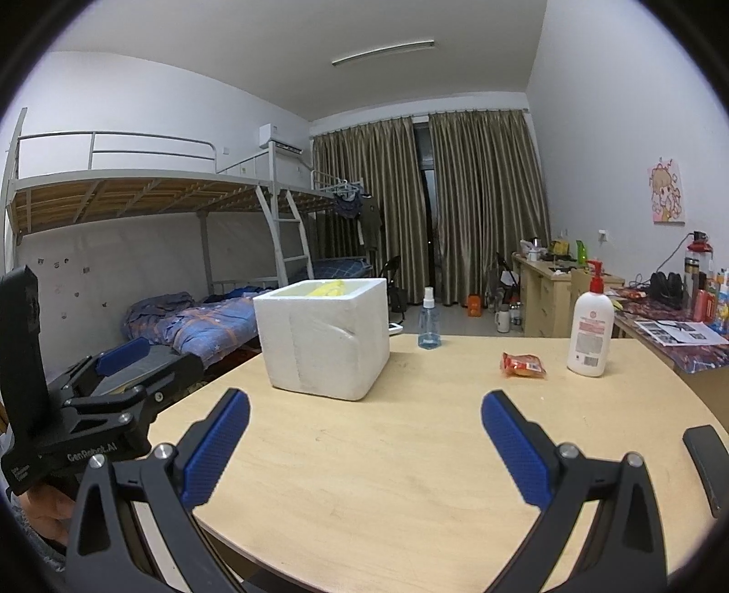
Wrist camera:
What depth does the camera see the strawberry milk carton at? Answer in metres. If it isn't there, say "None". None
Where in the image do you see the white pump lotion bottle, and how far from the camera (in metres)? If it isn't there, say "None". (590,329), 0.35 m
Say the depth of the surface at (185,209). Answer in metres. around 2.00 m
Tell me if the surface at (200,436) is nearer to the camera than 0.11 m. yes
